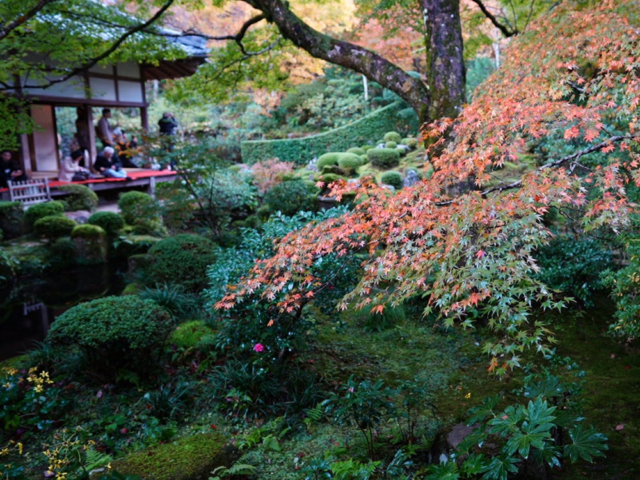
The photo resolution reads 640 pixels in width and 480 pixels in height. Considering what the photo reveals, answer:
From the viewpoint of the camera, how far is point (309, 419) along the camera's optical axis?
4625mm

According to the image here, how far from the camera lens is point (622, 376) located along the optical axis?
5.00 m

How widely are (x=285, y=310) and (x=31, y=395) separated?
8.40 ft

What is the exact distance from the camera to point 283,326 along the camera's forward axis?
16.5 ft

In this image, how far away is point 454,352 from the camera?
595cm

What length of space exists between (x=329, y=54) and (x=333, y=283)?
10.4ft

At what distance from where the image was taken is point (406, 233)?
3.30 metres

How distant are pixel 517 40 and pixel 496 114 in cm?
268

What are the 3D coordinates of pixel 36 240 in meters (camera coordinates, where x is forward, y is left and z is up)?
(11.40, 6.21, -0.02)

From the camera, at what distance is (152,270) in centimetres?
771

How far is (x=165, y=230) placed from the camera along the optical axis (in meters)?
12.1

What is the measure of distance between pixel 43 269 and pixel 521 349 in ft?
34.3

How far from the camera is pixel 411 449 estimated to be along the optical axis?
146 inches

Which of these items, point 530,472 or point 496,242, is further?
point 530,472

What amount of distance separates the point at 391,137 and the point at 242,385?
46.3 ft

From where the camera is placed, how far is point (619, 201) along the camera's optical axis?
2838 mm

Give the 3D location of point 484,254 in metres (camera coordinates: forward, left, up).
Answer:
(2.73, -0.86, -0.08)

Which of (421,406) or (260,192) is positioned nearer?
(421,406)

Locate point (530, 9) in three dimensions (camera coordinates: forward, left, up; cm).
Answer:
(840, -340, 372)

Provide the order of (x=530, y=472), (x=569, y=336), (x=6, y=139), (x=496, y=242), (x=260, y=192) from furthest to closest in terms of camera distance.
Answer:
(x=260, y=192) > (x=6, y=139) > (x=569, y=336) > (x=530, y=472) > (x=496, y=242)

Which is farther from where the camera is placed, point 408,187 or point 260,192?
point 260,192

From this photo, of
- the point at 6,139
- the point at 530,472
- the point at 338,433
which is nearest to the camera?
the point at 530,472

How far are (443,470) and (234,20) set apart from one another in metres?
24.0
